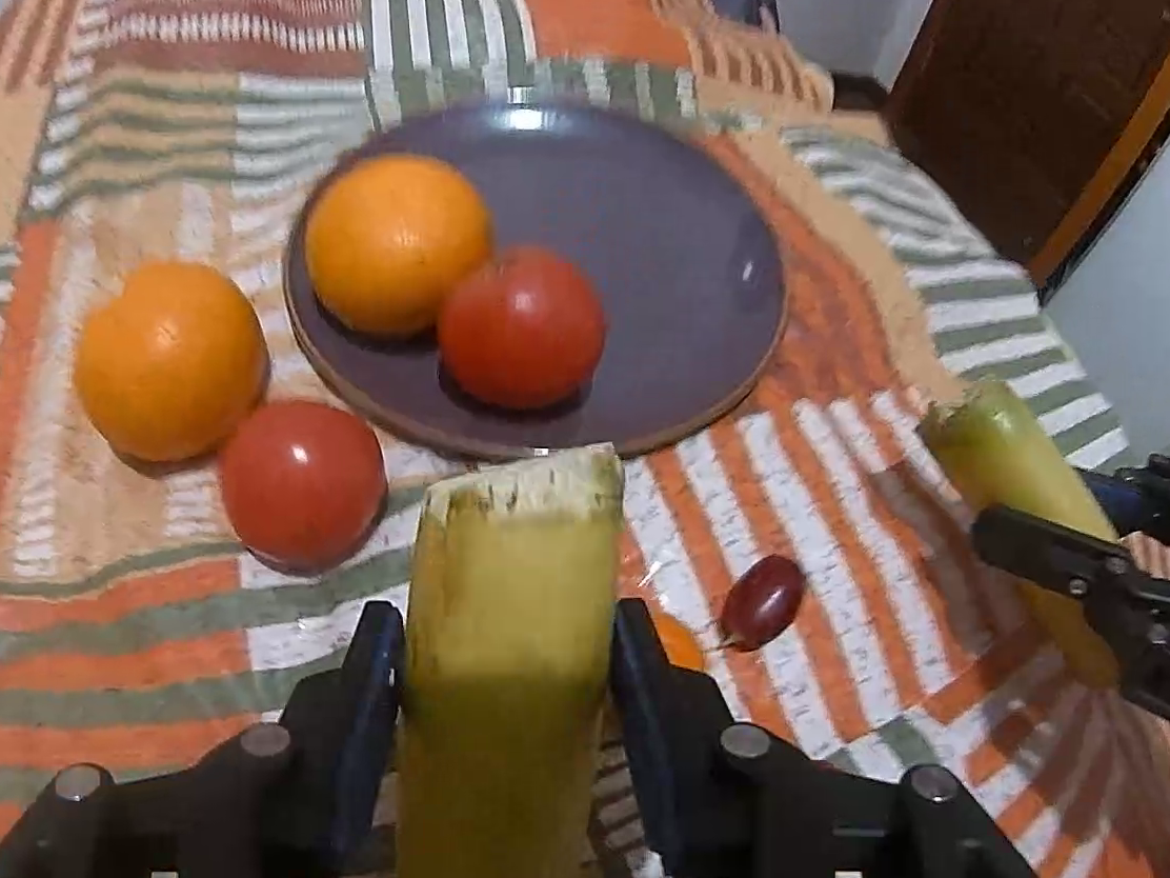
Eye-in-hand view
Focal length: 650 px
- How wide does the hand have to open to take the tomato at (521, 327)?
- 50mm.
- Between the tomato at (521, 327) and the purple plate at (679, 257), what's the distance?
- 102mm.
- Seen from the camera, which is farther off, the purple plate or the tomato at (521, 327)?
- The purple plate.
